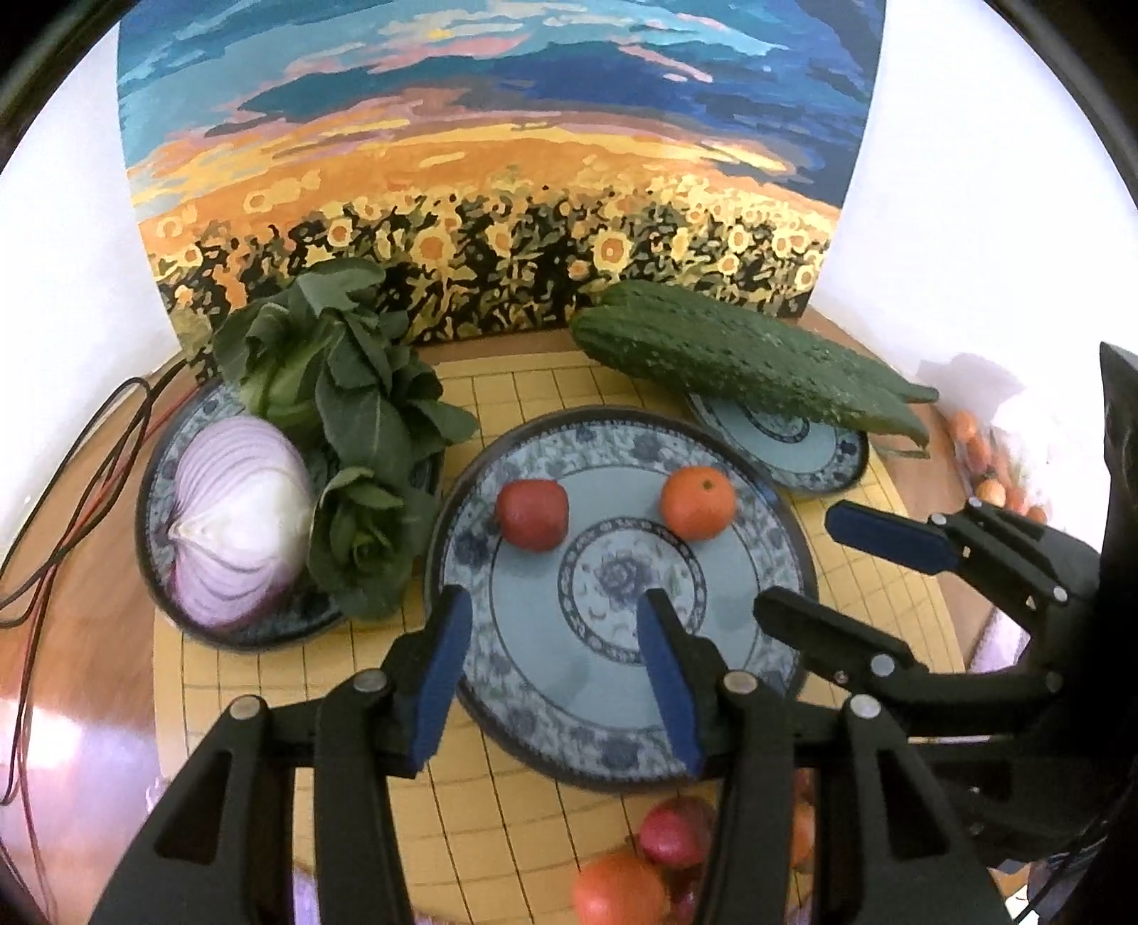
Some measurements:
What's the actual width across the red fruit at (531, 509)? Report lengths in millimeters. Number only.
28
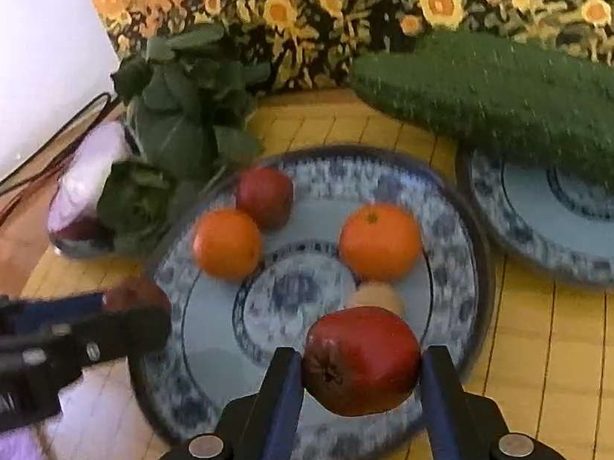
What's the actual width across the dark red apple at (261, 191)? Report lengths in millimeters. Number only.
29
